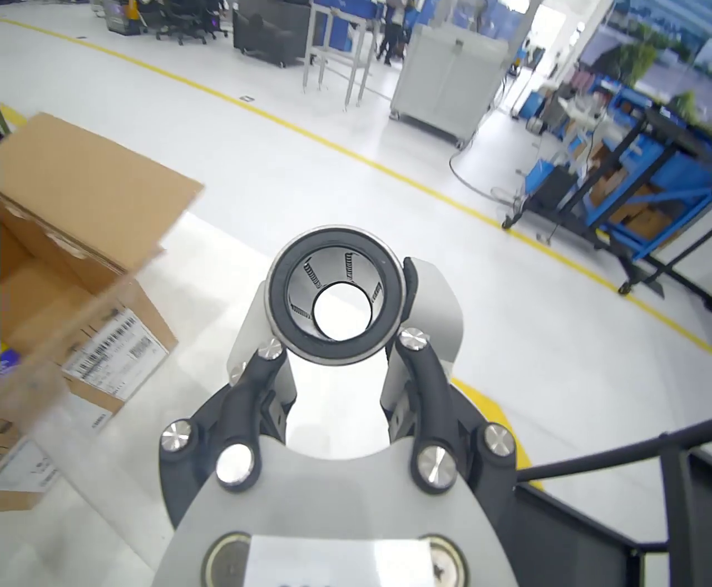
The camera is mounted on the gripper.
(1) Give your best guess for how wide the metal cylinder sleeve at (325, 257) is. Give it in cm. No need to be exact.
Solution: 5 centimeters
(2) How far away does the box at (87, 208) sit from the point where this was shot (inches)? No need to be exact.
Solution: 10 inches
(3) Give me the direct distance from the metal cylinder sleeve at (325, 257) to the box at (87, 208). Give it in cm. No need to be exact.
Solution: 32 centimeters
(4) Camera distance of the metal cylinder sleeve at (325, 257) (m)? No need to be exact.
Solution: 0.10 meters
